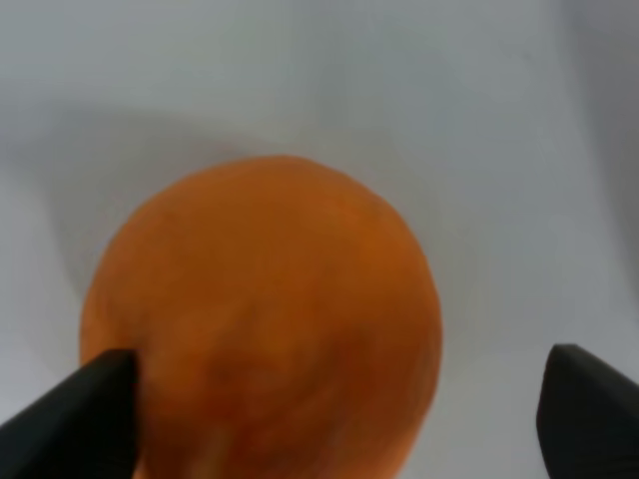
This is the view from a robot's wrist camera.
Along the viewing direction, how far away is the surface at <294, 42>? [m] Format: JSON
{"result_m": 0.17}
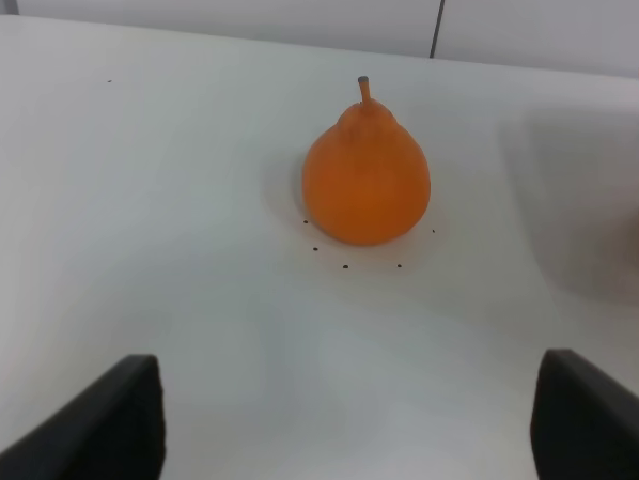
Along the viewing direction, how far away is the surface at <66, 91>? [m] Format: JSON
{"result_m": 0.52}
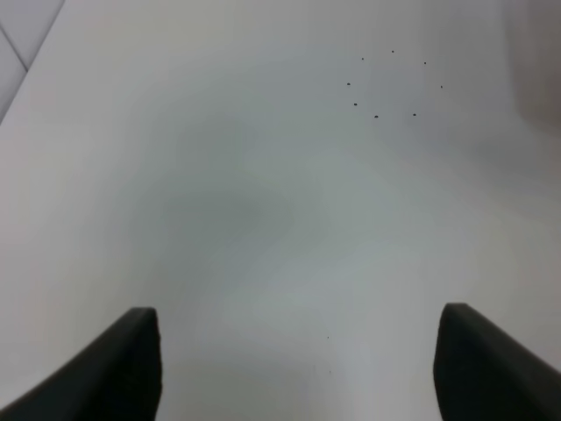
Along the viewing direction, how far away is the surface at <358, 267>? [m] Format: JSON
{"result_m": 0.40}
